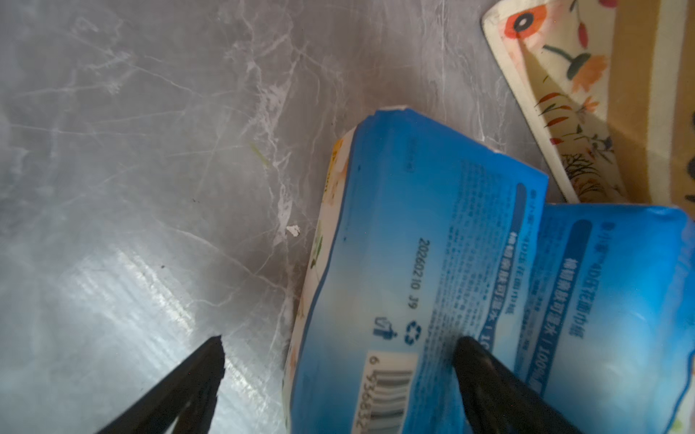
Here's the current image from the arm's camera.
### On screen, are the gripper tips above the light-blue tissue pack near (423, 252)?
no

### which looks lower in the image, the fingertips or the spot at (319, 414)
the spot at (319, 414)

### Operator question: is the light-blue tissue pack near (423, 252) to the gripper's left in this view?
no

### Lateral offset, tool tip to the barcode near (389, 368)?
right 0.015 m

